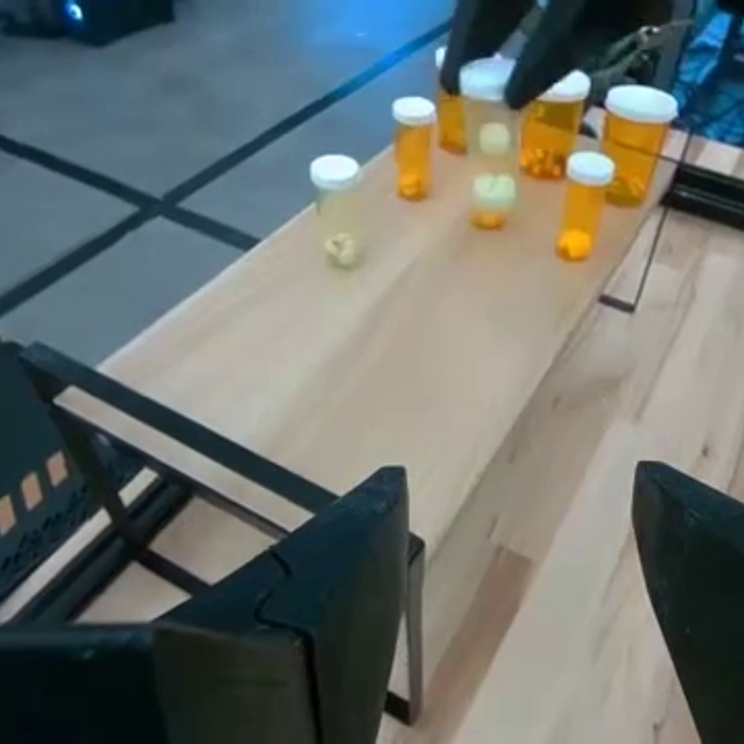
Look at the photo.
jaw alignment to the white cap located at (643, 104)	0.11m right, then 0.07m up
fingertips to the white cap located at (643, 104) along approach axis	0.36m
